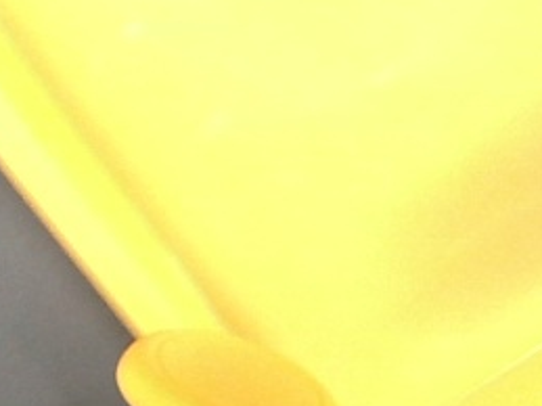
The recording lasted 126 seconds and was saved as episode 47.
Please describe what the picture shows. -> The picture shows a close view of a bright yellow object with a raised edge and a rounded part at the bottom, with a grey area at the lower left.
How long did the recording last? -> The recording lasted 126 seconds.
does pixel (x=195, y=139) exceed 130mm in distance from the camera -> Yes
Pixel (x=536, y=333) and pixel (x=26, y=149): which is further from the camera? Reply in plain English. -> Pixel (x=536, y=333) lies farther out.
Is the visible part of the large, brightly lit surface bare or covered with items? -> The visible part of the surface is bare.
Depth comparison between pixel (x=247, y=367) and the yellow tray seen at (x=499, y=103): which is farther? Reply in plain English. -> Looks like the yellow tray seen at (x=499, y=103).
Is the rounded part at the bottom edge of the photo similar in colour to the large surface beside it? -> Yes, the rounded part is similar in colour to the large surface.
